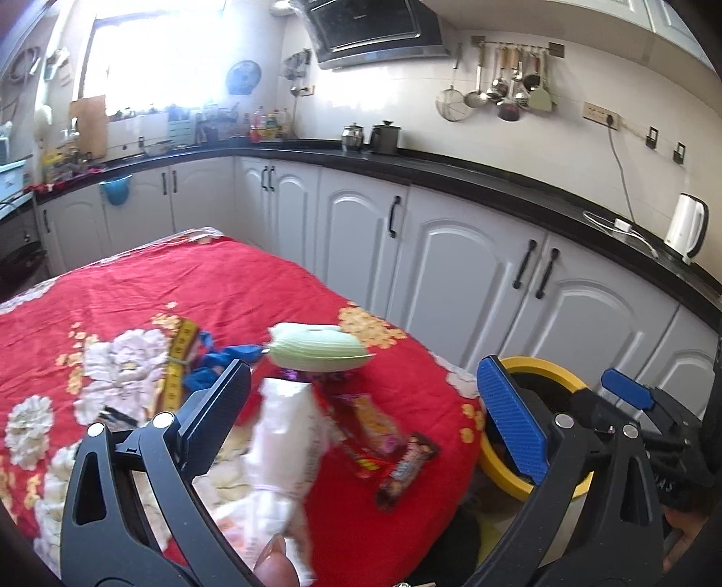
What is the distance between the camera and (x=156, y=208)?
1173 mm

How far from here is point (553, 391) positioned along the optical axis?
39.0 centimetres

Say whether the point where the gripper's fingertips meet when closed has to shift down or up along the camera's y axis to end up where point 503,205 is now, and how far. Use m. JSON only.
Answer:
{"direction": "up", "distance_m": 0.222}

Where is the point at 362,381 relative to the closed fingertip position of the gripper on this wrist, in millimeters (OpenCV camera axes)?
(1, 67, 159)

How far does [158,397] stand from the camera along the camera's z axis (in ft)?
0.648

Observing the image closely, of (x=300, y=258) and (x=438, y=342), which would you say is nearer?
(x=438, y=342)

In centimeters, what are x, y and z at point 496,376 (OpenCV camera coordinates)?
(5.1, 3.4, 9.2)

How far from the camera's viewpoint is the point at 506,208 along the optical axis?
55.4cm

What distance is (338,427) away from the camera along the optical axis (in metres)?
0.220

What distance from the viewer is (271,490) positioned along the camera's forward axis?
14.0 centimetres

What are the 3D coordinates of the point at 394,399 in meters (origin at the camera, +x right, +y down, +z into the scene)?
(0.035, 0.116, 0.272)

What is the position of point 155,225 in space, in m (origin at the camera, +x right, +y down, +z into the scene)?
(-1.140, -0.346, 1.202)

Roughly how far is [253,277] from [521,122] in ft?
3.773

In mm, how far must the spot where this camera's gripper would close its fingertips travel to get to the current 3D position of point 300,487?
107

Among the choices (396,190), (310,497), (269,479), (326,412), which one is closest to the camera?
(269,479)

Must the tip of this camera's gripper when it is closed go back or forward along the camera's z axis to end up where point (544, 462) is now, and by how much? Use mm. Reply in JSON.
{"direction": "back", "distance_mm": 76}

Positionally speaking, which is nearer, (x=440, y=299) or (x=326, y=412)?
(x=326, y=412)

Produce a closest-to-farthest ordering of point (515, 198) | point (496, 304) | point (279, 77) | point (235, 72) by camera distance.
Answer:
point (515, 198), point (496, 304), point (235, 72), point (279, 77)

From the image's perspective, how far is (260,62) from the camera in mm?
1558

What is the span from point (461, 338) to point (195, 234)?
0.771 m

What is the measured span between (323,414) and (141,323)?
0.952ft

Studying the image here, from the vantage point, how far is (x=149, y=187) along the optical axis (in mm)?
1094

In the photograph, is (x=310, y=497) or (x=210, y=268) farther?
(x=210, y=268)

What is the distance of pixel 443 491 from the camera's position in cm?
18.8

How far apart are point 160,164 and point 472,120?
1.572 metres

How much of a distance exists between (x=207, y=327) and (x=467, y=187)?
23.89 inches

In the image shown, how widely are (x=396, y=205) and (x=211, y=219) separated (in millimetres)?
1232
